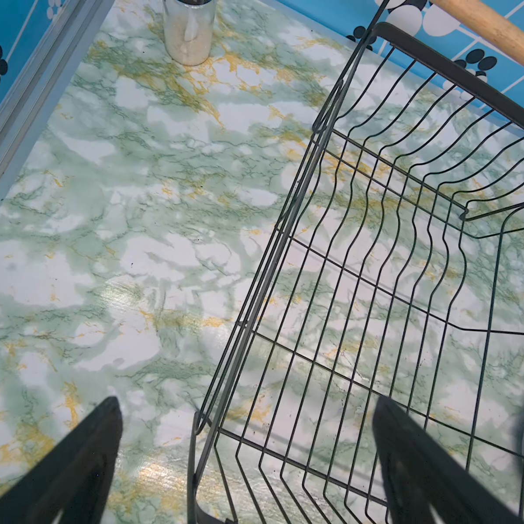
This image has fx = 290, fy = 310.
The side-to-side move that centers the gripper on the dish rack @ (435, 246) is 29 centimeters right.
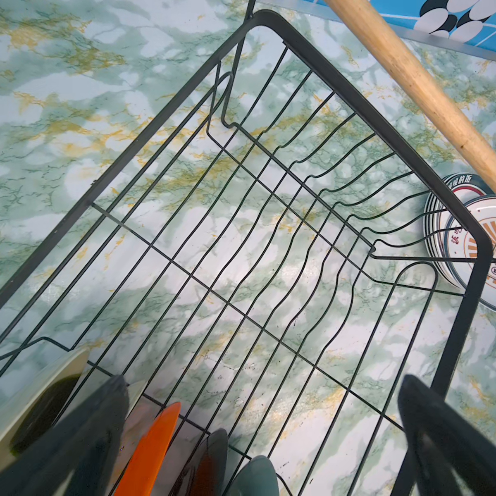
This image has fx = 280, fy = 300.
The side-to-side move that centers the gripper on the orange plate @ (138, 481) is 8 centimeters left.
